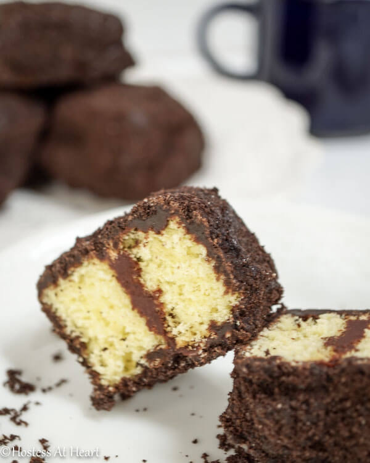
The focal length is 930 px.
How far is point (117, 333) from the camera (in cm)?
25.5
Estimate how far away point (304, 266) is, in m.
0.299
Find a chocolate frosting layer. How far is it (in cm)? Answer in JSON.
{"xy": [139, 292], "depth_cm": 24.9}
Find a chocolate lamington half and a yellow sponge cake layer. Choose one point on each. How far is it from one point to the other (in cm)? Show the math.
Chocolate lamington half: pixel (160, 291), depth: about 24.6 cm
Yellow sponge cake layer: pixel (183, 282), depth: about 24.3 cm
Difference across the image: about 0.7 cm
Depth difference = 24.6 - 24.3 = 0.3 cm
Total distance = sqrt(difference across the image^2 + depth difference^2) = sqrt(0.7^2 + 0.3^2) = 0.8 cm
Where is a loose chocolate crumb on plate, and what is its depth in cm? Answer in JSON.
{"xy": [18, 383], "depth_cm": 26.4}
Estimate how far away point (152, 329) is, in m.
0.250
